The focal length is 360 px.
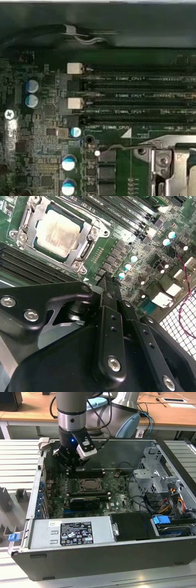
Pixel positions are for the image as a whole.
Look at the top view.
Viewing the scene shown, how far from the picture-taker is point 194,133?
221 millimetres

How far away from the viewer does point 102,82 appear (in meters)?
0.219

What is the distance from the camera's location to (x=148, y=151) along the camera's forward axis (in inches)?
8.68

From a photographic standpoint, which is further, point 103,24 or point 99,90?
point 99,90

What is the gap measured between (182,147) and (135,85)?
0.047 meters

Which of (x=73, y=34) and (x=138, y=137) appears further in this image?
(x=138, y=137)

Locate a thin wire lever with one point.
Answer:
(121, 147)

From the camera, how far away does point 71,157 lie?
21.7cm

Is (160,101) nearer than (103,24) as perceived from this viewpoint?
No

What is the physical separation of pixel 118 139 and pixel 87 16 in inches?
3.62

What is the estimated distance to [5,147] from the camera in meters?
0.223

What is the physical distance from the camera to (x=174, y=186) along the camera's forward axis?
0.706ft

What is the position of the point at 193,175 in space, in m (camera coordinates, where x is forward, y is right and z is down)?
(0.214, 0.057, 0.046)

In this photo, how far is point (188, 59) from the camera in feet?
0.719

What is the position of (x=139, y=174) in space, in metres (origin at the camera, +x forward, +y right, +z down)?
(0.222, 0.026, 0.047)

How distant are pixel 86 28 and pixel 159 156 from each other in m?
0.089

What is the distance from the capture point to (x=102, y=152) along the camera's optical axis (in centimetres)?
21.7

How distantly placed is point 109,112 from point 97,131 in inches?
0.54
